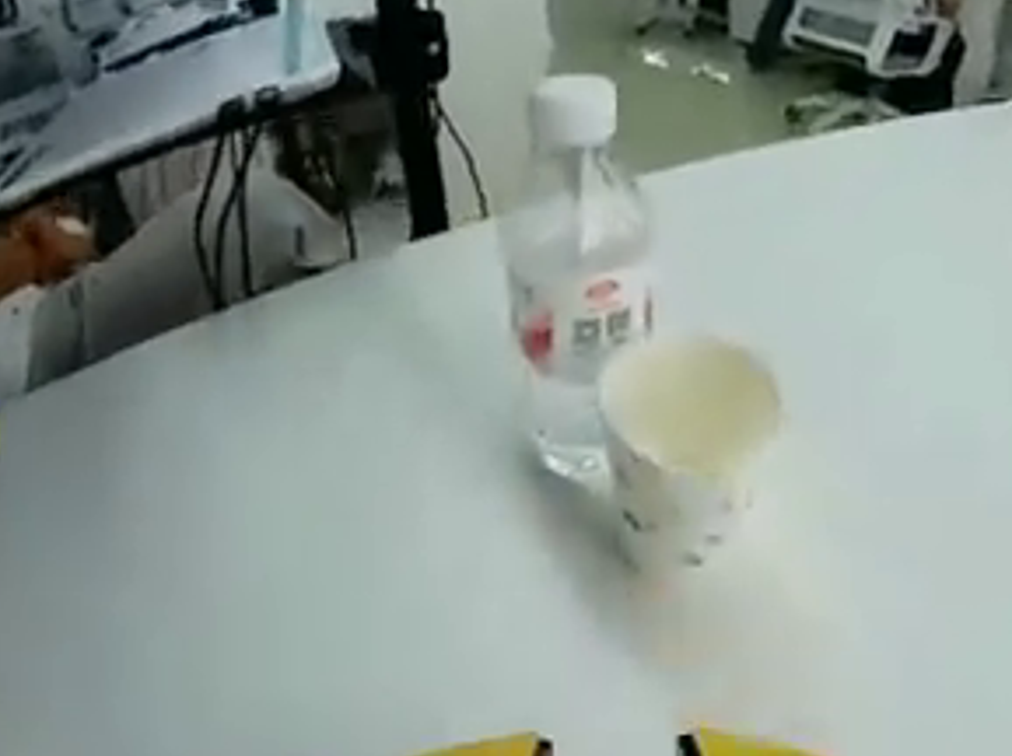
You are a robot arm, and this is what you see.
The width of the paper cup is 51 mm.
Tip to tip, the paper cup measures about 87 mm.
